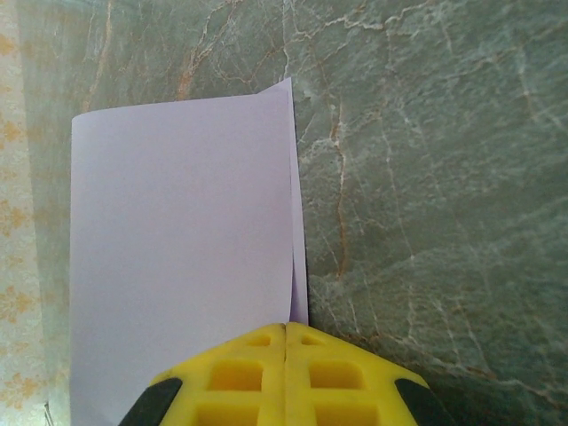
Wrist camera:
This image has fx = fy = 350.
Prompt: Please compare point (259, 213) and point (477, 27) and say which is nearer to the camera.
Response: point (477, 27)

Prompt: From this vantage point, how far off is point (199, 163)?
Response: approximately 0.113 m

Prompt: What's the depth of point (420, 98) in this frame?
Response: approximately 0.067 m

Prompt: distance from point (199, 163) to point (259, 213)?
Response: approximately 0.029 m

